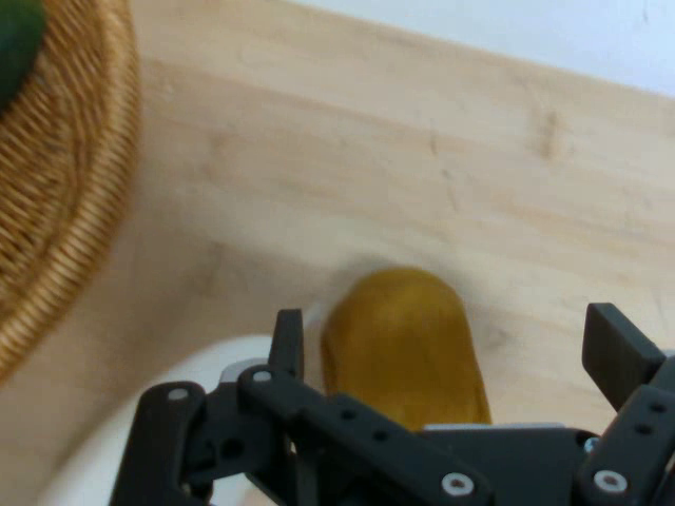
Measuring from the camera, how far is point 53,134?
270 mm

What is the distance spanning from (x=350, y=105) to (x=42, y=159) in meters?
0.133

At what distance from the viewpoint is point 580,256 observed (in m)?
0.279

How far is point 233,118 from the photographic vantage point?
0.930ft

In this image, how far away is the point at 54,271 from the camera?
0.190m

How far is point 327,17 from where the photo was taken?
0.296 m

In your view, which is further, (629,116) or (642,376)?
(629,116)

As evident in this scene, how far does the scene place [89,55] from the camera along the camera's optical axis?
26.7 centimetres

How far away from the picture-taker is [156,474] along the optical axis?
101 millimetres

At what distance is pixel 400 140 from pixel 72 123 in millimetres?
140

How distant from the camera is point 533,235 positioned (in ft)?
0.919

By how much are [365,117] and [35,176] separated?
0.466ft

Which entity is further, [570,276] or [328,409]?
[570,276]

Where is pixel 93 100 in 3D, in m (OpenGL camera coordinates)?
(-0.102, 0.063, -0.267)

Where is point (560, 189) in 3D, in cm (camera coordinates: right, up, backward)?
(9.9, 2.8, -28.5)

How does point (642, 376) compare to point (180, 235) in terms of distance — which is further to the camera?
point (180, 235)

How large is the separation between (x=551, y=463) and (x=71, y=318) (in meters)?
0.212

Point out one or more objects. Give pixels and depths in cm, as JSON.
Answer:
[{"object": "radish", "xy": [95, 464], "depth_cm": 22.2}]
